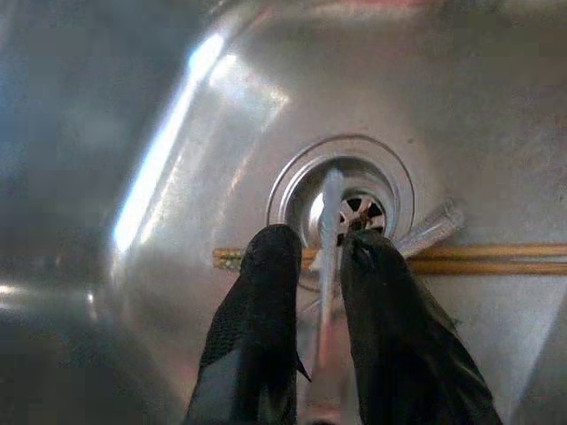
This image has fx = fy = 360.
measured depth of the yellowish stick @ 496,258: 7 inches
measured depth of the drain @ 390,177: 9 inches
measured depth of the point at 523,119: 8 inches
